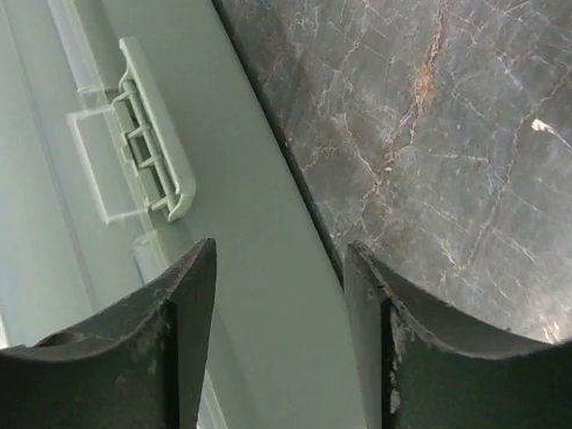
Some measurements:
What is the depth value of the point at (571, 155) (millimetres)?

Approximately 156 millimetres.

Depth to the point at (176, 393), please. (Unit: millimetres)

Approximately 93 millimetres.

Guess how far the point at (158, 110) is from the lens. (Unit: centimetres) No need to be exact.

Approximately 25 centimetres.

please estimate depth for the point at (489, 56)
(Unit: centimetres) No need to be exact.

Approximately 17 centimetres.

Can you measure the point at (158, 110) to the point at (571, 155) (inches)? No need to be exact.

Approximately 8 inches.

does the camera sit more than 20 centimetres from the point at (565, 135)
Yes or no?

No.

